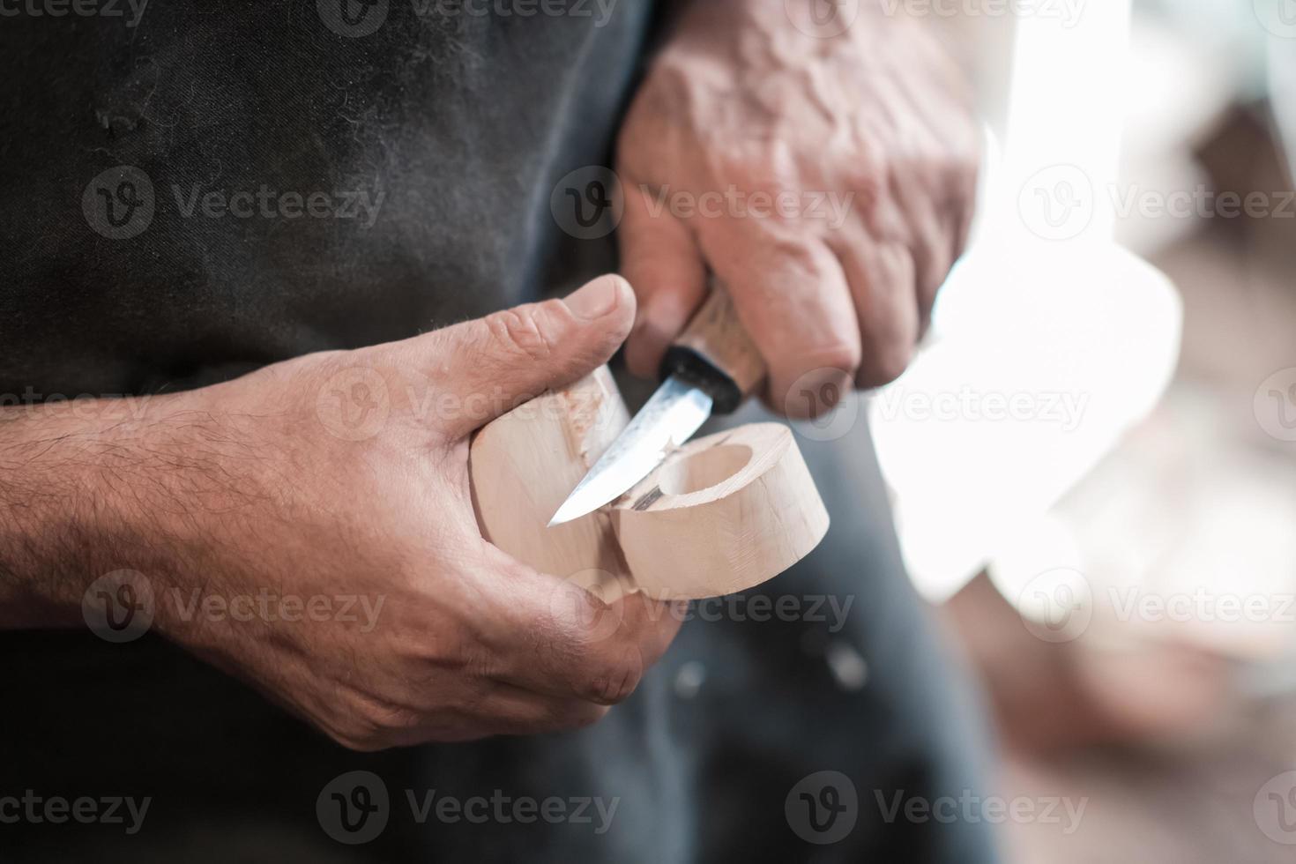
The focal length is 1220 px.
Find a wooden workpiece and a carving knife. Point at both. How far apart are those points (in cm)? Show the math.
Wooden workpiece: at (659, 518), depth ≈ 30.8 cm
Carving knife: at (677, 403), depth ≈ 36.0 cm
Gap across the image ≈ 3.1 cm
Depth gap = 36.0 − 30.8 = 5.2 cm
Distance = √(gap across the image² + depth gap²) = √(3.1² + 5.2²) = 6.1 cm
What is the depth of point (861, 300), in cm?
40.4
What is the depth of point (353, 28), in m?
0.349
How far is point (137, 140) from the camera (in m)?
0.330
